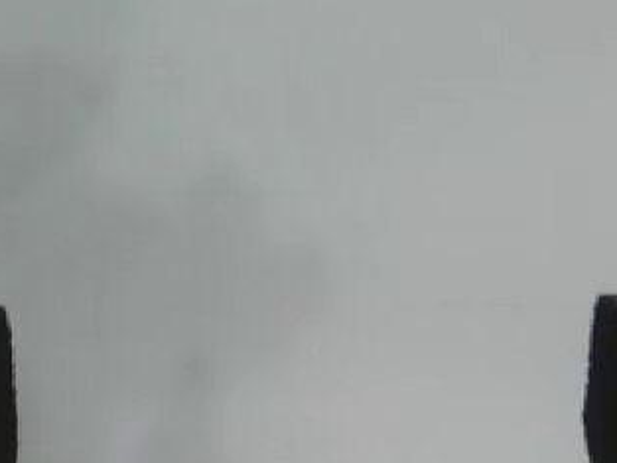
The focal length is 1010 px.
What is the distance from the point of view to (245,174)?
39.0 cm

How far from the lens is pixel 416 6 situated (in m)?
0.447

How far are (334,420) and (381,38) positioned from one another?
17.7cm

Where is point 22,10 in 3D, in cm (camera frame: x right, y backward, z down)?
(-12.7, -44.0, -9.8)

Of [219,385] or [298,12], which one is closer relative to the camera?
[219,385]

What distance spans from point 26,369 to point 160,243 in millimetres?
64

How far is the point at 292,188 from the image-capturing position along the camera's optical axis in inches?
15.25

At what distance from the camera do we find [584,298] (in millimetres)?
363

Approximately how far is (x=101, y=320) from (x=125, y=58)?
0.127 meters

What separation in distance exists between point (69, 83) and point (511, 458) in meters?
0.226

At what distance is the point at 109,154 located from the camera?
1.294 ft

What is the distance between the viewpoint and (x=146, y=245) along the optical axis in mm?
371

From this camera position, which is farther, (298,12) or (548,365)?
(298,12)

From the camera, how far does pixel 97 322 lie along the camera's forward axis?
35.3 cm

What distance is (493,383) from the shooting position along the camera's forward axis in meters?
0.344

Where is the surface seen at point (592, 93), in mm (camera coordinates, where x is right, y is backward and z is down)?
(117, -418, -57)

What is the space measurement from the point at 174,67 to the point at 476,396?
0.185 m

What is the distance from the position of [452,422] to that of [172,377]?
0.302 ft

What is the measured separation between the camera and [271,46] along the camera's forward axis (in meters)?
0.432

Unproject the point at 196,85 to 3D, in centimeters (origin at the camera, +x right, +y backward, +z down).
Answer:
(-4.7, -41.7, -6.1)
